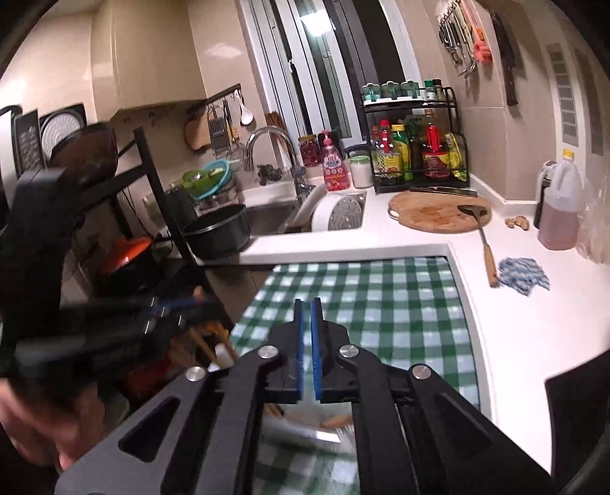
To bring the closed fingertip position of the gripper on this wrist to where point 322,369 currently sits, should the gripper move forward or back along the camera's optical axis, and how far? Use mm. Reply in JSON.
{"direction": "back", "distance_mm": 57}

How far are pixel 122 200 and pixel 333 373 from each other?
1096 mm

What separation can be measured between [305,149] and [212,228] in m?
0.657

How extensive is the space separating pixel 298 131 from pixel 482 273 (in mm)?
1096

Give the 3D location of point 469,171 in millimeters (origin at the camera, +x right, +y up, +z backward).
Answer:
(655, 308, -723)

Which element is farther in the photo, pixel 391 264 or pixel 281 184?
pixel 281 184

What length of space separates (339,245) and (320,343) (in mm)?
542

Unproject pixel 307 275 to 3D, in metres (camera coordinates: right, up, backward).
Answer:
(0.008, -0.068, -0.614)

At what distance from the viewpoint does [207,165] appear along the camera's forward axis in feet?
3.910

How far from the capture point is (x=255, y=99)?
97.1 centimetres

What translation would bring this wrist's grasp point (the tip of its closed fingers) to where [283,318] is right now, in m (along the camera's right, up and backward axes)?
(-0.049, -0.114, -0.368)

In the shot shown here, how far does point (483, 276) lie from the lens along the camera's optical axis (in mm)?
364

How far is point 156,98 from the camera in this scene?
71.3cm

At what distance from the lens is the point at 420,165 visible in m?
0.841

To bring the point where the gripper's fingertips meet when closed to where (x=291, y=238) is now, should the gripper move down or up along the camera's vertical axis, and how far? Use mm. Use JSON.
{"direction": "up", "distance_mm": 70}

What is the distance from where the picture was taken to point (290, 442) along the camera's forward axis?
9.94 inches

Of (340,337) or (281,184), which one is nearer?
(340,337)

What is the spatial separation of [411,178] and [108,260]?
45.97 inches

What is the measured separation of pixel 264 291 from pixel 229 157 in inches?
35.09

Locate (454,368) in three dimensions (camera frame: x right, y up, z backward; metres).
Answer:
(0.240, -0.192, -0.283)

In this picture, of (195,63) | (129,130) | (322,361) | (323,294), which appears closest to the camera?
(322,361)

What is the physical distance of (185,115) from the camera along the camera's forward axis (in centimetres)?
108.8

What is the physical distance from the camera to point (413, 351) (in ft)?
1.120

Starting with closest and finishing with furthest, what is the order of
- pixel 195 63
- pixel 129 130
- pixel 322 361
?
1. pixel 322 361
2. pixel 129 130
3. pixel 195 63

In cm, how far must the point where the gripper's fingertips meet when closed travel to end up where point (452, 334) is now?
35.8

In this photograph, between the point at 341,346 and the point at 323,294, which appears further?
the point at 323,294

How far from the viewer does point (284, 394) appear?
66mm
